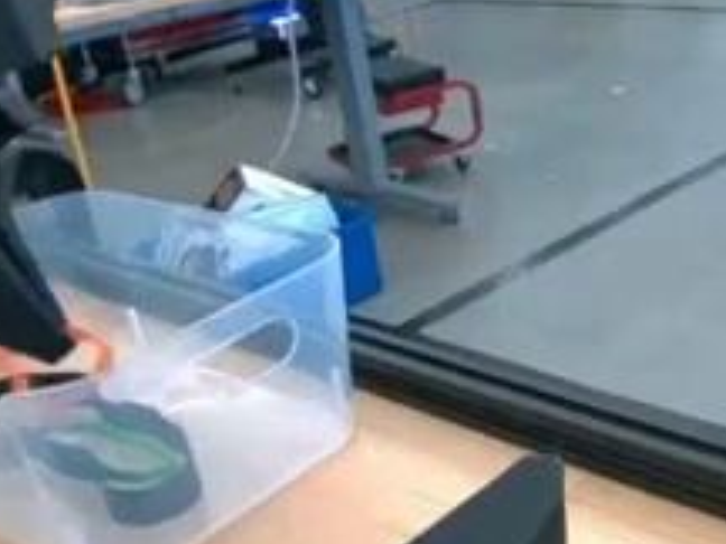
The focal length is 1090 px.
[request] which is deeper the spot at pixel <105, 518> or the spot at pixel <163, 183>
a) the spot at pixel <163, 183>
b) the spot at pixel <105, 518>
[reply] a
[request] Find the distance between the spot at pixel <189, 465> and the camera.
a) 4.3 in
b) 8.0 in
c) 15.0 in
[reply] c
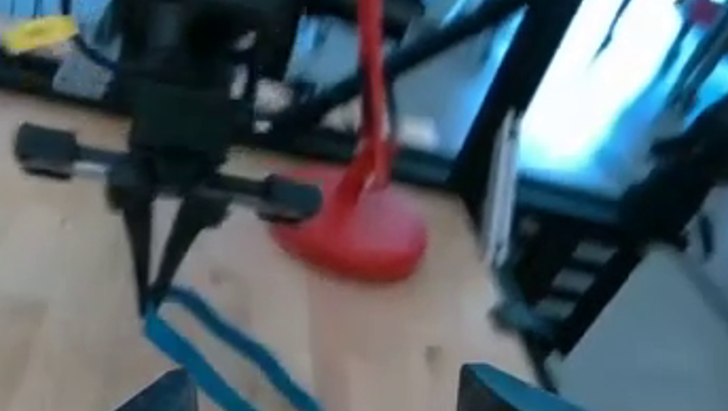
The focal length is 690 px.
[request] which is deeper the spot at pixel <540, 306> or the spot at pixel <121, 145>
a) the spot at pixel <540, 306>
b) the spot at pixel <121, 145>
[reply] a
[request] Find the distance between the spot at pixel <633, 102> and the camera.
a) 144.7 in
b) 315.1 in
[reply] a
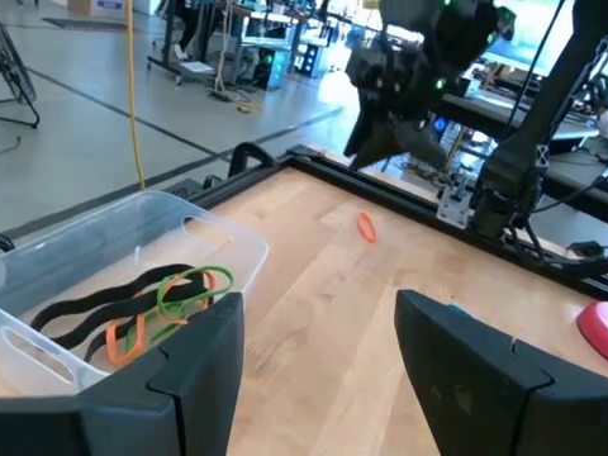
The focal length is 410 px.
[request] which is deeper the spot at pixel <186, 72> or the spot at pixel <493, 185>
a) the spot at pixel <186, 72>
b) the spot at pixel <493, 185>
[reply] a
[request] Find the distance between the spot at pixel <526, 165> and the camera.
a) 24.6 in
b) 43.0 in
[reply] a
